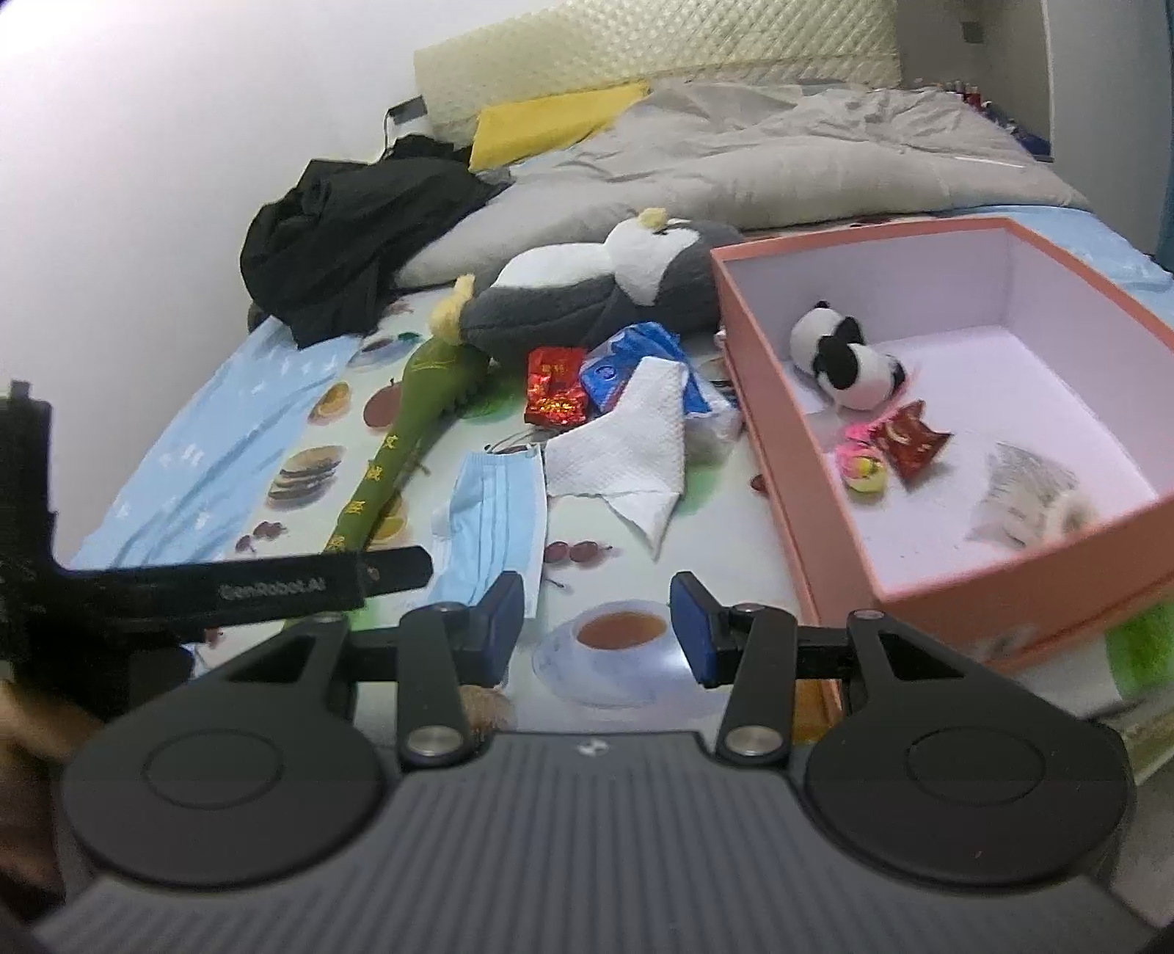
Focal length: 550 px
Which horizontal direction does the small panda toy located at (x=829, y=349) take toward the red wrapper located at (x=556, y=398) in this image, right or left?
Left

Could you check if the pink box located at (x=1021, y=346) is to the left or right of the mask in this image?
Right

To get the pink box located at (x=1021, y=346) to the mask, which way does it have to go in the frame: down or up?
Down

Direction in the image for moving the mask to the small panda toy? Answer up or down.
Up

I need to know whether the red wrapper is narrow enough for fingers that open to 100 millimeters. Is it?
Yes

